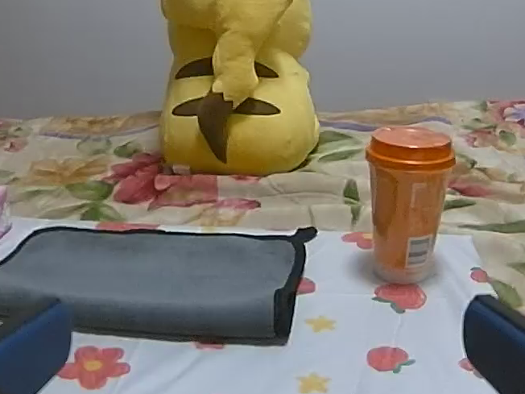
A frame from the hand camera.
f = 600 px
Q: I want a half-size crop that includes the orange cup. Which half do I discard, left or right?
A: left
Q: Which border of the frame, right or left, lies furthest from the orange cup?
A: left
